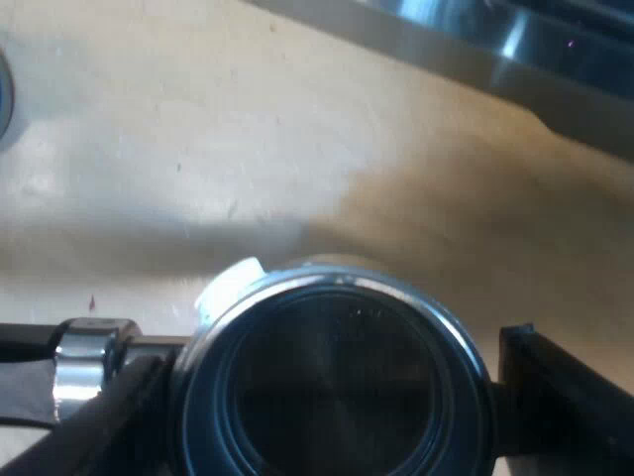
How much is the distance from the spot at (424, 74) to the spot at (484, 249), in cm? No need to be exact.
~6 cm
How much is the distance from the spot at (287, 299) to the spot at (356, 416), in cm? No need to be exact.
~3 cm
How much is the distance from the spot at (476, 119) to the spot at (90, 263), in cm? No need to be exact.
~14 cm
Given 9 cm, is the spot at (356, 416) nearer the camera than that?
no
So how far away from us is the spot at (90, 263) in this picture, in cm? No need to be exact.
~22 cm
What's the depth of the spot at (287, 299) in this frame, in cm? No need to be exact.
~12 cm
